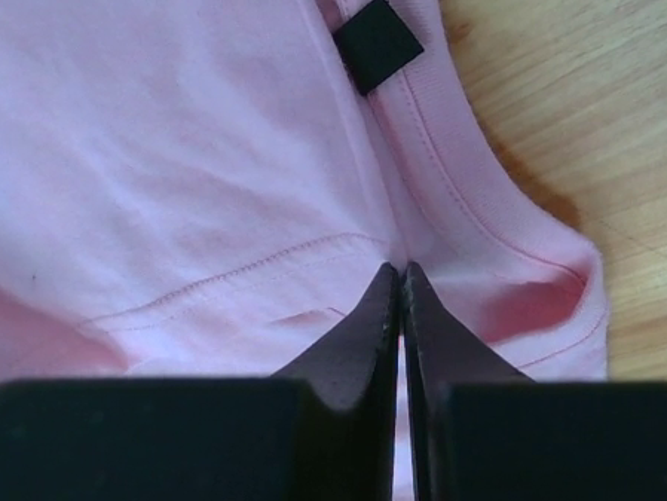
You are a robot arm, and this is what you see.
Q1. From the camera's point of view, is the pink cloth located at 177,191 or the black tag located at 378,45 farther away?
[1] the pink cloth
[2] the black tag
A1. [1] the pink cloth

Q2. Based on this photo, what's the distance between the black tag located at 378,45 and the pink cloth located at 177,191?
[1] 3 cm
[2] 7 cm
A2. [2] 7 cm

